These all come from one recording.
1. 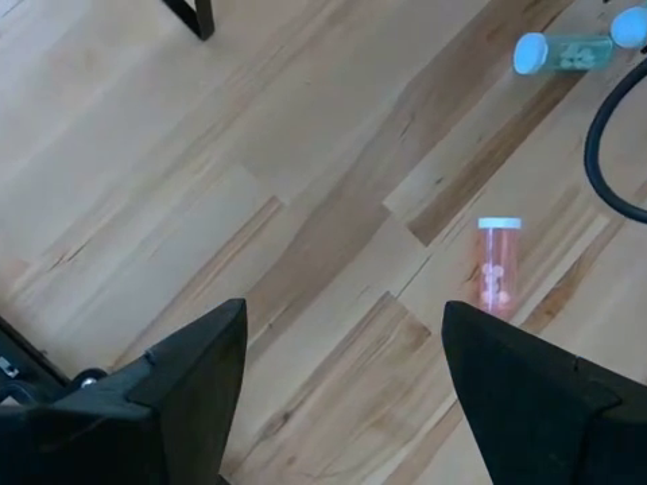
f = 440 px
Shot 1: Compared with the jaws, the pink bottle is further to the right in the image.
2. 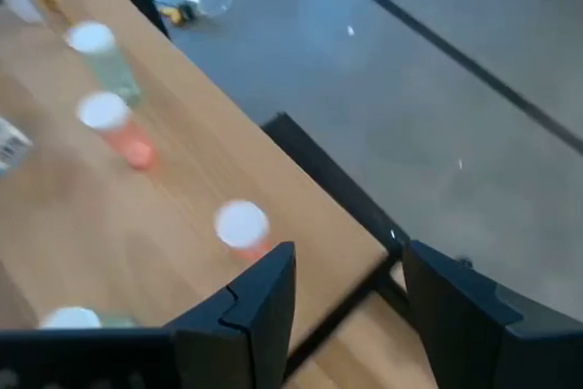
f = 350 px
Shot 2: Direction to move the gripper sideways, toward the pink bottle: left.
